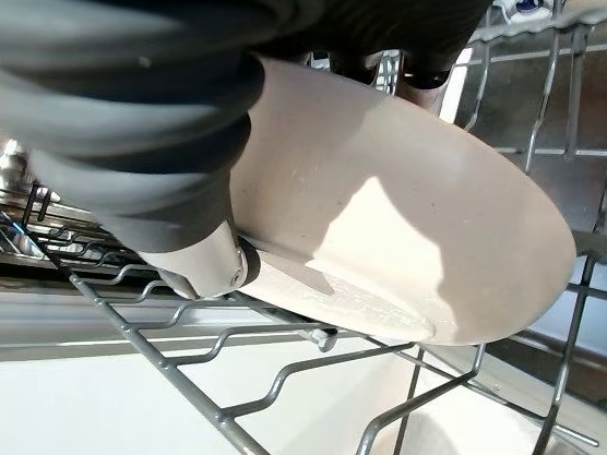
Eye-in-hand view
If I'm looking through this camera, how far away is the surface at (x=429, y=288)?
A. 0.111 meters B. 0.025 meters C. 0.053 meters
A
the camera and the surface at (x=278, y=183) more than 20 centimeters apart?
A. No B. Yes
A
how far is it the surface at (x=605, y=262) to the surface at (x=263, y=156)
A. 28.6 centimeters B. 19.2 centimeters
B
